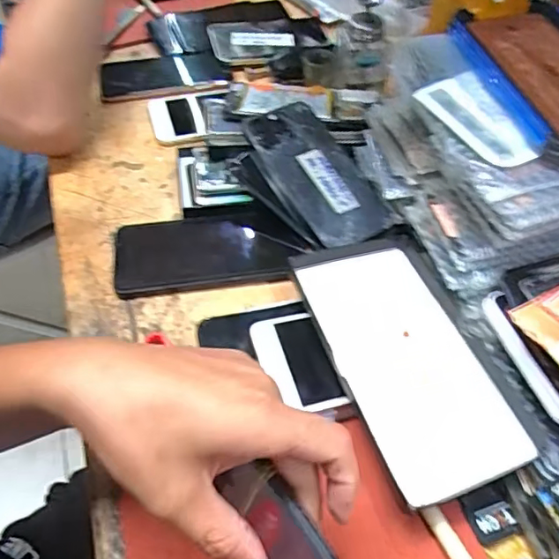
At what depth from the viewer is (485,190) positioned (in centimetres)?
34.0

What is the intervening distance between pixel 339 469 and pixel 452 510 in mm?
122

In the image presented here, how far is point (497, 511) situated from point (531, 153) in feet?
0.763

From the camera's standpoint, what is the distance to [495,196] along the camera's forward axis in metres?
0.336

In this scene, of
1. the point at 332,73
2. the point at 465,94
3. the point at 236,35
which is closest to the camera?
the point at 465,94

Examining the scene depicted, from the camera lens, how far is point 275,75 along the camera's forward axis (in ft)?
2.041

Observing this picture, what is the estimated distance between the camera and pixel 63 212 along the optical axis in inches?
19.67

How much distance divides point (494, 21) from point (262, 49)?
1.027 ft

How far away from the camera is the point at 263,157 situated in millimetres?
488

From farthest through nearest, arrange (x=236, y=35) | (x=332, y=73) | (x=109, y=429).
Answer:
1. (x=236, y=35)
2. (x=332, y=73)
3. (x=109, y=429)

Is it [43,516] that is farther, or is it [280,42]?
[280,42]

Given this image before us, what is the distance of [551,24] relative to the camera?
0.399 metres

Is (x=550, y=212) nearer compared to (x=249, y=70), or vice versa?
(x=550, y=212)

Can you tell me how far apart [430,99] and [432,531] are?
0.285 metres

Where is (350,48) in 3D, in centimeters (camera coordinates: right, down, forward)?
(7.6, -24.7, 55.8)

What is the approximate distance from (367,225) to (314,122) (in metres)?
0.121

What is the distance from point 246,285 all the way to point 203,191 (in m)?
0.105

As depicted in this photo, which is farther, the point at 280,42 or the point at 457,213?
the point at 280,42

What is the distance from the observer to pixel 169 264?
1.514 ft

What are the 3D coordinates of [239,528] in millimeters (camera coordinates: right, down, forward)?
(-19, 119, 269)

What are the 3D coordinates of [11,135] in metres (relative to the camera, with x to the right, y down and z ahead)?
(-0.246, -0.134, 0.502)

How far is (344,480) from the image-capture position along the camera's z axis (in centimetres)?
27.7

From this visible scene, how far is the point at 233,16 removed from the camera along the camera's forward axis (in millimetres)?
693
